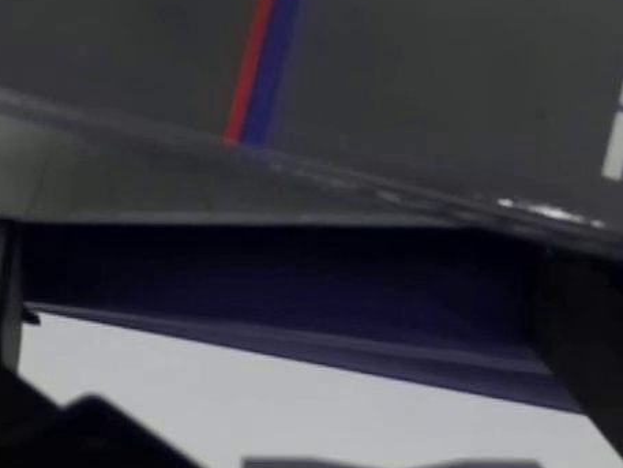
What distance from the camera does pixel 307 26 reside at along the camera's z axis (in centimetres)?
11.2

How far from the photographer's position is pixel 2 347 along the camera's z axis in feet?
0.388

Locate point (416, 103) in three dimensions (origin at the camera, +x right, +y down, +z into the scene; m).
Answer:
(0.012, -0.016, 0.116)

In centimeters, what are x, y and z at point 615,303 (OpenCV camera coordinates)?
(4.0, 0.9, 14.5)

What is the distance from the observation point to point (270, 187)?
0.144m

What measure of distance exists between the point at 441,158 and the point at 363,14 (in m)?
0.019

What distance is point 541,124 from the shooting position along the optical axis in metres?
0.119

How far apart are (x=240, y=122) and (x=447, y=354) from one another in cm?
6.9

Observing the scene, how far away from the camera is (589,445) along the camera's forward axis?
0.232m

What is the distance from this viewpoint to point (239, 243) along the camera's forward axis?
0.509ft

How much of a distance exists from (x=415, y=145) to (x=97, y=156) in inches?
1.92

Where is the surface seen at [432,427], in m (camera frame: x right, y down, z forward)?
(0.025, 0.042, 0.224)

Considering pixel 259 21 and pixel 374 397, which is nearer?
pixel 259 21

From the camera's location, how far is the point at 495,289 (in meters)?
0.164

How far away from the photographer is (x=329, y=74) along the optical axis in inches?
4.44

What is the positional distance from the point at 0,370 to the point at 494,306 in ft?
0.278

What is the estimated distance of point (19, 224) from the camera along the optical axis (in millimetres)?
147

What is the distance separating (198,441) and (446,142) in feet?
0.390
